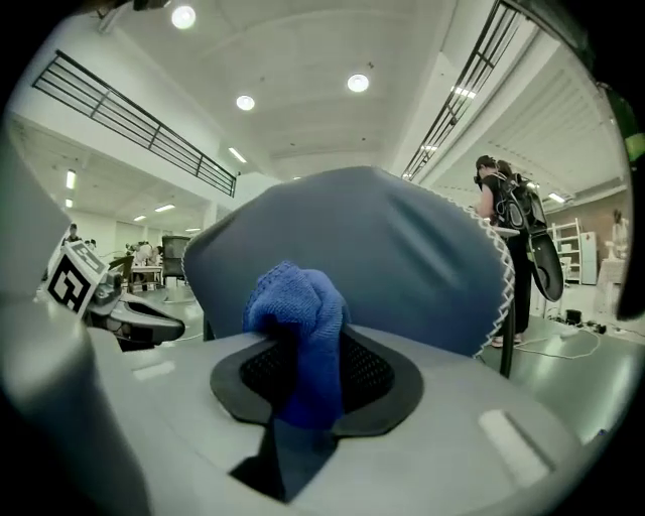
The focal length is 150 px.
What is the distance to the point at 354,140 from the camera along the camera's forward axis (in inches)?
222.26

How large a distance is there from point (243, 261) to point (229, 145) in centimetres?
720.3

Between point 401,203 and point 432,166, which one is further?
point 432,166

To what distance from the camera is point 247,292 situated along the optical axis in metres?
0.22

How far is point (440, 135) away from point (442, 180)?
104.5 centimetres

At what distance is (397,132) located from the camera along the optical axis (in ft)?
14.13

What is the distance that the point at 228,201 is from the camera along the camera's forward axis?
4.36 meters

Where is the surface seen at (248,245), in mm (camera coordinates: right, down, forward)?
(-125, -14, 246)

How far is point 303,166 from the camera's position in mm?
7493

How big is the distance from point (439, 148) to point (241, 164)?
7.84m

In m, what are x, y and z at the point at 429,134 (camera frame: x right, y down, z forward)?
(2.569, -2.828, 2.604)

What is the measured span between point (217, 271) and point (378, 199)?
0.28 metres

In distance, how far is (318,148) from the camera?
20.467 ft

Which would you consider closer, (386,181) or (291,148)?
(386,181)

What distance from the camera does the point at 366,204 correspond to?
0.19 m

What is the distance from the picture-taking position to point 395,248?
0.15 metres

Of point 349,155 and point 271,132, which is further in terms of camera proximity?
point 349,155
